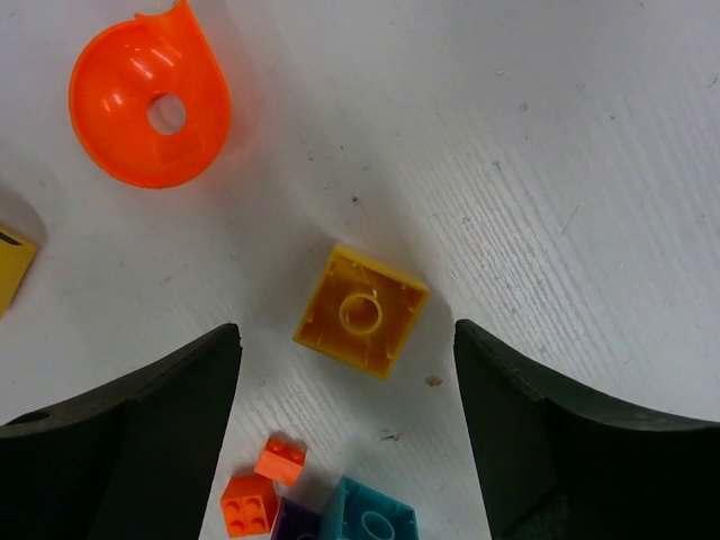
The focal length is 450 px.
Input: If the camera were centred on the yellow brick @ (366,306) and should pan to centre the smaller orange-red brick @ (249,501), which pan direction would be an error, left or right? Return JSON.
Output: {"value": "right"}
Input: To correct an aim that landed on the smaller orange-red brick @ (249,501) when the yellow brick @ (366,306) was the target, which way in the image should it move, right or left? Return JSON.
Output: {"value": "right"}
